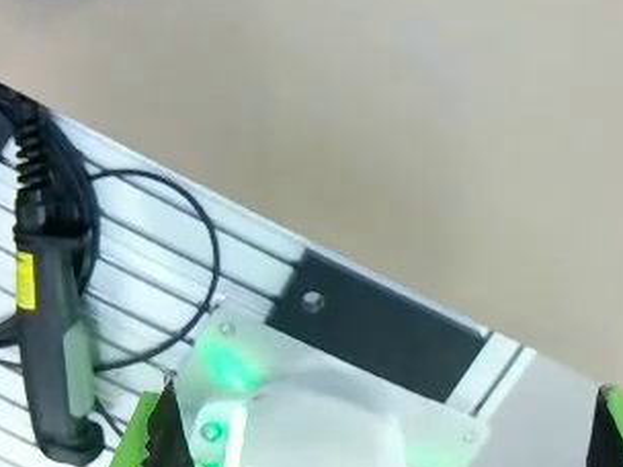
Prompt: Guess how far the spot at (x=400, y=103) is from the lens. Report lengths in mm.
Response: 339 millimetres.

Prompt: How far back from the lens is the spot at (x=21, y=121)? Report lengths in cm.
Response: 45.1 centimetres.

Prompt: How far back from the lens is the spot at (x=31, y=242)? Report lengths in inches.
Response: 18.2 inches.

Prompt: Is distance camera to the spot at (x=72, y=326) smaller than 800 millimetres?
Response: Yes.

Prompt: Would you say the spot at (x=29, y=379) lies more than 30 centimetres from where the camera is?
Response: Yes.

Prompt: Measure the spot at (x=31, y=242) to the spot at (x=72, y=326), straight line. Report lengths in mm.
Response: 64 millimetres.

